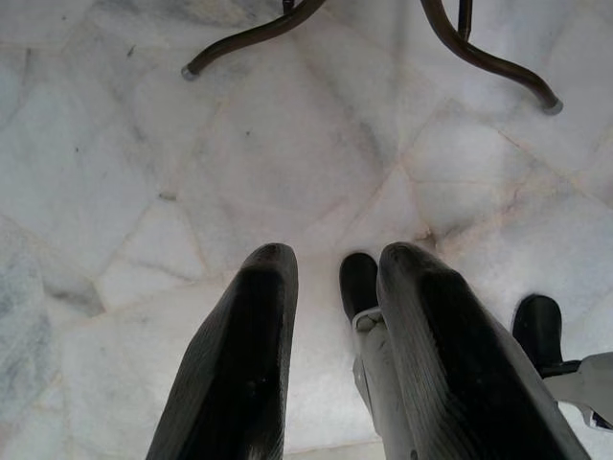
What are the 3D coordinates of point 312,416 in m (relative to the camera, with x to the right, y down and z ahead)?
(0.005, 0.318, 0.660)

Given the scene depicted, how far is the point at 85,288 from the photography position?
710 millimetres

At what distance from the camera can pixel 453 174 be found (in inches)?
26.43

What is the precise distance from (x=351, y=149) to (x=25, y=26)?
70.4cm

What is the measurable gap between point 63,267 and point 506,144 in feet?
2.715

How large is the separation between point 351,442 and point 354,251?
322 millimetres

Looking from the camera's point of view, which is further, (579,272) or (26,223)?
(26,223)

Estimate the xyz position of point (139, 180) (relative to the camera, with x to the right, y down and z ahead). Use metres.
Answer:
(-0.315, -0.090, 0.716)

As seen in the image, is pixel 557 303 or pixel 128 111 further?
pixel 128 111

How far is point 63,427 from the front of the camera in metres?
0.699

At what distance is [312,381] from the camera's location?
66.4 centimetres

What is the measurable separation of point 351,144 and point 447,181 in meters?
0.180

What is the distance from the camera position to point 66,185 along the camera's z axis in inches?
28.72

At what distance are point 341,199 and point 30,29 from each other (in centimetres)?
71.5

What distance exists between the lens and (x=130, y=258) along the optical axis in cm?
70.7

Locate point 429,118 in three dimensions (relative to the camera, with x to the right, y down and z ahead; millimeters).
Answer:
(210, -195, 681)

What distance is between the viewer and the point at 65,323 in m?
0.709

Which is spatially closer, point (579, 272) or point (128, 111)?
point (579, 272)

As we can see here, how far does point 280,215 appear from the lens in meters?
0.689

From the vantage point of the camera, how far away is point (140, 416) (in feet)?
2.266

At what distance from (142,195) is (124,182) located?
1.70 inches
